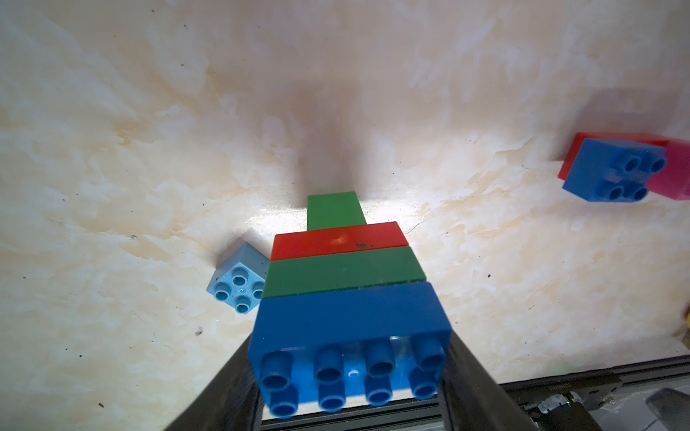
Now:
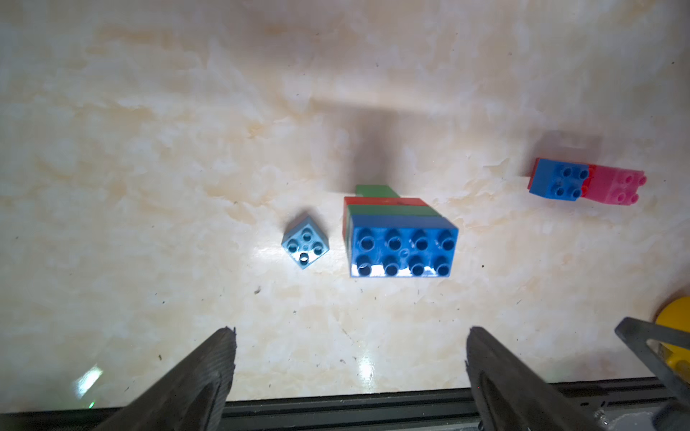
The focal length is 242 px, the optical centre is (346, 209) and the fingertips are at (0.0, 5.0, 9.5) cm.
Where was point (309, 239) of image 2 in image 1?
[244, 281]
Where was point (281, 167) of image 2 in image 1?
[188, 182]
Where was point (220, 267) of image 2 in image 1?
[140, 313]
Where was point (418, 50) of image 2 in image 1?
out of view
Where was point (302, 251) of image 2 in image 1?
[238, 294]
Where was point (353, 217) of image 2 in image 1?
[261, 319]
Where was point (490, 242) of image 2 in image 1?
[500, 248]
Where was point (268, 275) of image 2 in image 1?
[208, 314]
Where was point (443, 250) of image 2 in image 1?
[423, 367]
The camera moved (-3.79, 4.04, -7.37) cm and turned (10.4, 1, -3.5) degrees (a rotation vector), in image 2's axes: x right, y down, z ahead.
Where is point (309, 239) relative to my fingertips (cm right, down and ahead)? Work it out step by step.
Same point in image 1: (244, 281)
Lens distortion: small
Corrected for the turn = (244, 281) rotated by (-10.4, -1, 3.5) degrees = (225, 326)
Disparity in y = 326 − 239 = 87 px
Pixels from centre = 326 − 209 = 117 px
Depth = (focal length × move down − pixels from centre × move ahead) / disparity = (242 × 4.04 − 117 × (-7.37)) / 87 = (977.68 − (-862.29)) / 87 = 1839.97 / 87 = 21.1 cm
Right of the camera = (x − centre x) × depth / focal length = (309 − 346) × 21.1 / 242 = -3.2 cm
Down from the camera = (y − centre y) × depth / focal length = (239 − 209) × 21.1 / 242 = 2.6 cm
Offset = (right, down, depth) − fingertips = (-3.2, 2.6, 21.1) − (0.0, 5.0, 9.5) = (-3.2, -2.4, 11.6) cm
If I closed now, would that point be between the fingertips? no
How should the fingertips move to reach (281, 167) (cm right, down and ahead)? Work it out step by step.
Same point in image 1: (188, 182)
Lens distortion: small
Corrected for the turn = (188, 182) rotated by (-10.4, -1, 3.5) degrees = (184, 216)
Disparity in x = 184 − 281 = -97 px
Pixels from centre = 184 − 346 = -162 px
Depth = (focal length × move right − pixels from centre × move ahead) / disparity = (242 × (-3.79) − (-162) × (-7.37)) / (-97) = (-917.18 − 1193.94) / (-97) = -2111.12 / (-97) = 21.8 cm
Right of the camera ≈ -5.8 cm
Down from the camera ≈ -3.5 cm
Offset = (right, down, depth) − fingertips = (-5.8, -3.5, 21.8) − (0.0, 5.0, 9.5) = (-5.8, -8.5, 12.3) cm
If I closed now, would that point be between the fingertips? no
